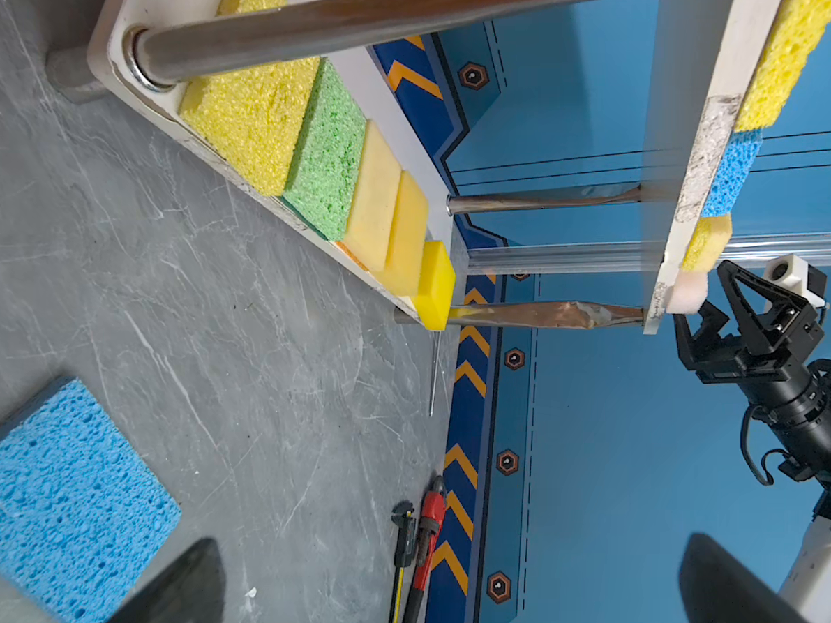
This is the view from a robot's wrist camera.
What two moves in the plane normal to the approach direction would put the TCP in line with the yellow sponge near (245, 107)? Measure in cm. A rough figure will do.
left 12 cm, up 6 cm
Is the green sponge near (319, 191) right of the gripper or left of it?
left
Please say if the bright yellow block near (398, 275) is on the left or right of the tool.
left
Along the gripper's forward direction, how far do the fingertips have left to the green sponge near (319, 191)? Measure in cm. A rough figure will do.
29 cm
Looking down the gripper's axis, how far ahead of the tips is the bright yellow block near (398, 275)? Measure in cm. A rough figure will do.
37 cm
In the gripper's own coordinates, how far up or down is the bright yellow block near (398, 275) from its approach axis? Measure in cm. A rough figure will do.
down 11 cm
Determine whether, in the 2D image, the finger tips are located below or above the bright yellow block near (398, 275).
below
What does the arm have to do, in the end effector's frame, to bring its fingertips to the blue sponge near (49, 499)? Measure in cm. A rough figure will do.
left 21 cm, down 11 cm, forward 12 cm
